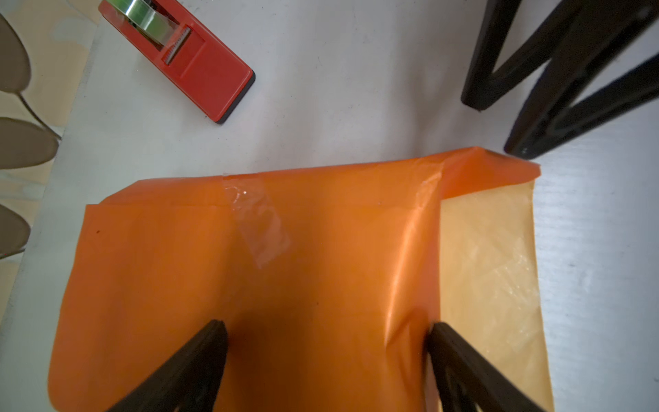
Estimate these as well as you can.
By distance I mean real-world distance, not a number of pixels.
Distance between point x=169, y=368 and point x=466, y=352 please
9.3 centimetres.

From the camera, how far is point x=296, y=99?
21.5 centimetres.

does point x=466, y=352 sit further than 3 centimetres away from the lens
Write 1 for yes and 0 for no.
1

What's the z-distance of point x=586, y=374 from the camera?
12.2 centimetres.

How far back from the lens is point x=441, y=170?
8.9 centimetres.

Can you tell me whether point x=565, y=86 or point x=559, y=358 is closer to the camera?
Point x=565, y=86.

